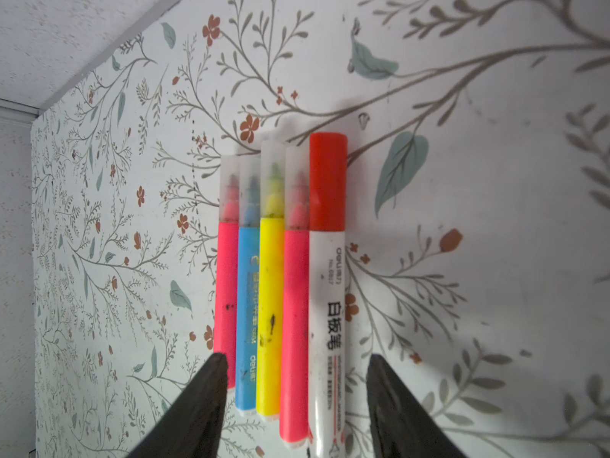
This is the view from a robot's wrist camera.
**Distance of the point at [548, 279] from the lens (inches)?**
about 3.2 inches

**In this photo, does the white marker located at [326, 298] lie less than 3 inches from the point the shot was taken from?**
no

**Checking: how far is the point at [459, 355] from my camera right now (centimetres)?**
about 9.4 centimetres

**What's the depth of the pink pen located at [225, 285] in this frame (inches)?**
about 5.8 inches

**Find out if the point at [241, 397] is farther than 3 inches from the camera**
yes

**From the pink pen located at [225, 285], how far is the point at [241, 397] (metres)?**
about 0.055 metres

